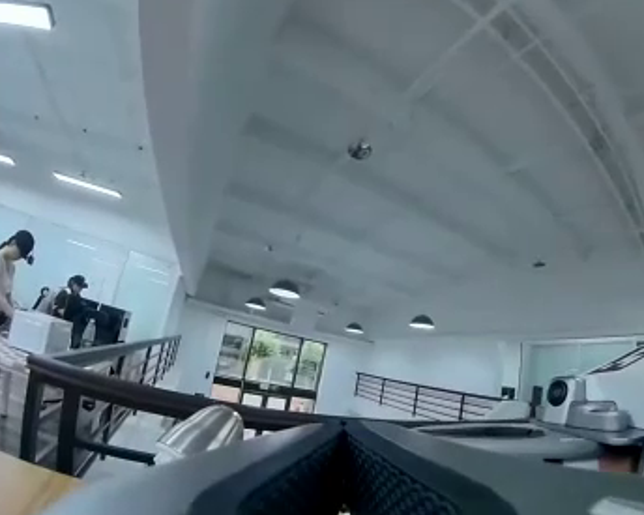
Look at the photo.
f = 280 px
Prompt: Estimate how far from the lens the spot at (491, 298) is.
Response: 17.4 ft

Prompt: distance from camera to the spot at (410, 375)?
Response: 20.3 ft

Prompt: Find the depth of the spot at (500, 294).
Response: 17.0 ft

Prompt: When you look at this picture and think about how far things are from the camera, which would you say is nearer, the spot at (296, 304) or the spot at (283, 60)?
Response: the spot at (283, 60)

